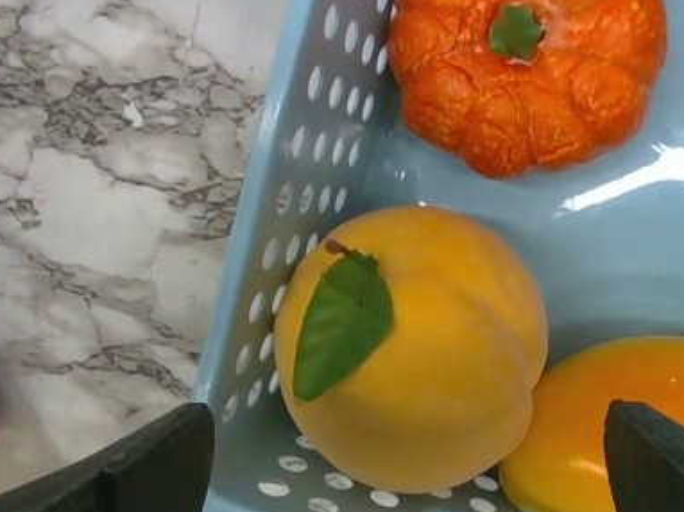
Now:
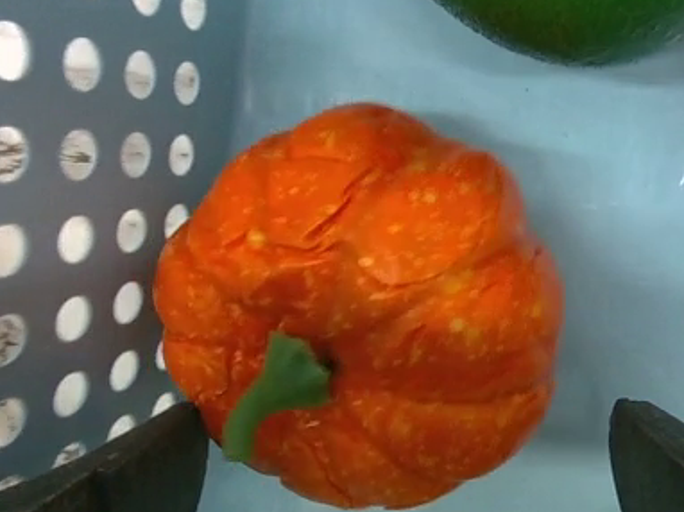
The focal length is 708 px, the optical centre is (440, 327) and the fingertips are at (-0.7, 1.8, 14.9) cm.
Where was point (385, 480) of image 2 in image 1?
[559, 119]
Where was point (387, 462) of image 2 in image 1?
[565, 103]
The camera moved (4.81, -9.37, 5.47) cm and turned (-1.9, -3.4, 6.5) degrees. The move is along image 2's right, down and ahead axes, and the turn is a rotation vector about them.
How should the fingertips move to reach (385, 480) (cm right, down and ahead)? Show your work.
Match in image 1: (559, 119)
Lens distortion: small
With the camera's turn undone = (559, 119) rotated by (1.9, 3.4, -6.5) degrees = (578, 76)
Parallax in y = 76 - 480 = -404 px
Pixels from centre = 76 - 327 = -251 px
Depth = (focal length · move down - pixels from centre · move ahead) / parallax = (708 · (-9.37) - (-251) · 5.47) / (-404) = (-6633.96 - (-1372.97)) / (-404) = -5260.99 / (-404) = 13.0 cm
Right of the camera = (x - centre x) · depth / focal length = (385 - 440) · 13.0 / 708 = -1.0 cm
Down from the camera = (y - centre y) · depth / focal length = (480 - 327) · 13.0 / 708 = 2.8 cm
Offset = (right, down, depth) - fingertips = (-1.0, 2.8, 13.0) - (-0.7, 1.8, 14.9) = (-0.3, 1.0, -1.9) cm
If I closed now, would that point be between the fingertips? yes
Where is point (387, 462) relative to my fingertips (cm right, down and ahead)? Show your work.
Match in image 1: (565, 103)
Lens distortion: small
With the camera's turn undone = (565, 103) rotated by (1.9, 3.4, -6.5) degrees = (582, 59)
Parallax in y = 59 - 462 = -403 px
Pixels from centre = 59 - 327 = -268 px
Depth = (focal length · move down - pixels from centre · move ahead) / parallax = (708 · (-9.37) - (-268) · 5.47) / (-403) = (-6633.96 - (-1465.96)) / (-403) = -5168 / (-403) = 12.8 cm
Right of the camera = (x - centre x) · depth / focal length = (387 - 440) · 12.8 / 708 = -1.0 cm
Down from the camera = (y - centre y) · depth / focal length = (462 - 327) · 12.8 / 708 = 2.4 cm
Offset = (right, down, depth) - fingertips = (-1.0, 2.4, 12.8) - (-0.7, 1.8, 14.9) = (-0.3, 0.6, -2.1) cm
If I closed now, would that point be between the fingertips? maybe
